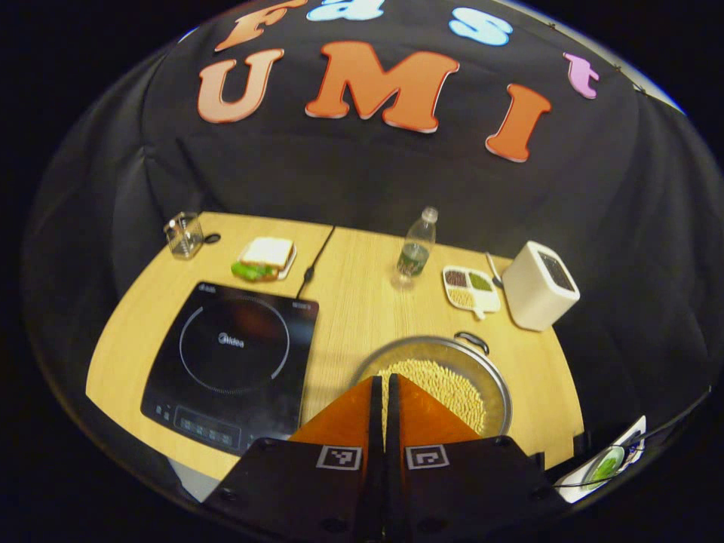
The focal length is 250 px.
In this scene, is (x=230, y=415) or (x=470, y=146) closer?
(x=230, y=415)

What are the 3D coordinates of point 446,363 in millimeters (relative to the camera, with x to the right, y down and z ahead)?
(133, 166, 341)

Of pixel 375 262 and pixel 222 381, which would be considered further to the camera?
pixel 375 262

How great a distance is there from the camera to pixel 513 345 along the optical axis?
405 mm

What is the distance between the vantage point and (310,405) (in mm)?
286

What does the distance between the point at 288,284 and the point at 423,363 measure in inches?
12.33

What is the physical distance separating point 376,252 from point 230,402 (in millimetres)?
501

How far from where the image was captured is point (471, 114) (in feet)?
1.33

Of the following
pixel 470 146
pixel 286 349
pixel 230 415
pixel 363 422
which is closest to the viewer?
pixel 363 422

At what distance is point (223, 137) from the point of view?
0.48 m

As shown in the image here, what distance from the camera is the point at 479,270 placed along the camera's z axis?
613mm

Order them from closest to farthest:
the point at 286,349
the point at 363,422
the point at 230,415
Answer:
the point at 363,422 < the point at 230,415 < the point at 286,349

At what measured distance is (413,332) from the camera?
1.385ft

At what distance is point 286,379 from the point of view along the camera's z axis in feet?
0.93

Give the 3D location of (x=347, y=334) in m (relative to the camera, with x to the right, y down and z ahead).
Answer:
(-0.026, 0.123, 0.402)

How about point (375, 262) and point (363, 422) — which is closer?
point (363, 422)

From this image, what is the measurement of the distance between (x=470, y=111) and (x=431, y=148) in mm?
154

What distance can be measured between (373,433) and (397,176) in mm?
598

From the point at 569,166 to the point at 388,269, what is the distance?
0.60 metres

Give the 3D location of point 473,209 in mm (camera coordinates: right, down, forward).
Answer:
(308, -200, 603)

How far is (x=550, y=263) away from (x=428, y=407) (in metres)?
0.49

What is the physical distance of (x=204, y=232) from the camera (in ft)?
1.93

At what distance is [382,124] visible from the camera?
45.6 cm
